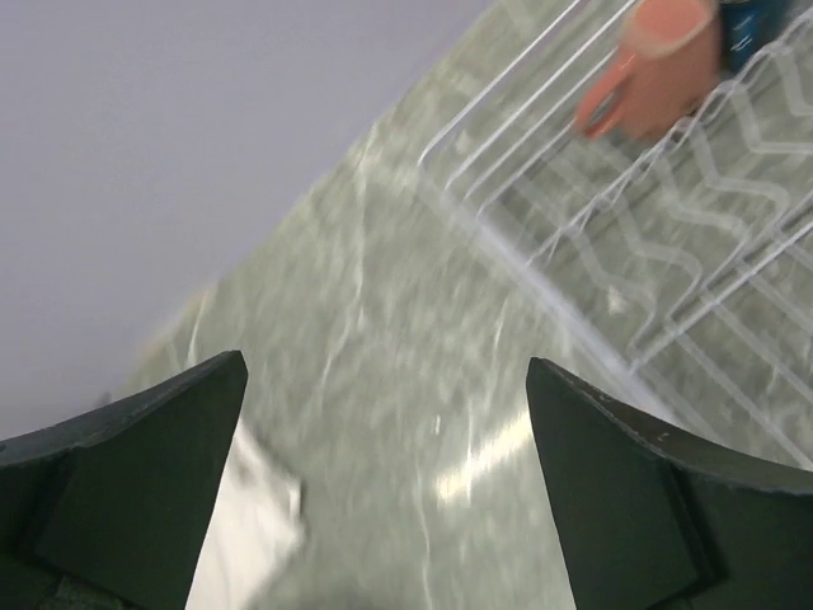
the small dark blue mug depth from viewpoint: 317 mm
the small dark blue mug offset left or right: 226 mm right
